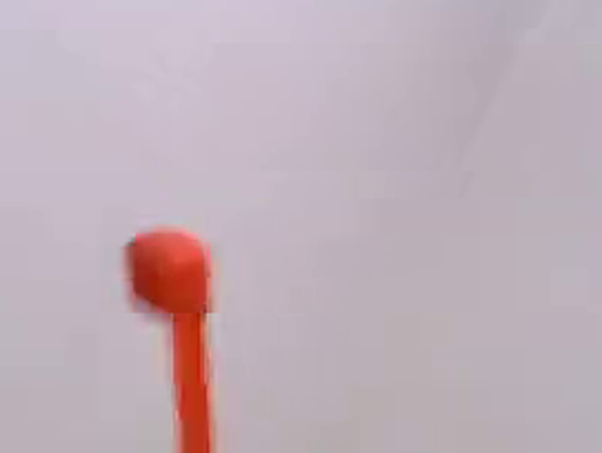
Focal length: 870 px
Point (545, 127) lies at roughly 906 millimetres from the camera.
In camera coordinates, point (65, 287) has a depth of 519 millimetres.
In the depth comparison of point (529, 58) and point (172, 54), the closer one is point (172, 54).
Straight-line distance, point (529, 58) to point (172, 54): 517 millimetres.
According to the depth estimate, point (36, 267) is 489 millimetres from the camera.
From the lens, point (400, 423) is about 973 millimetres away.
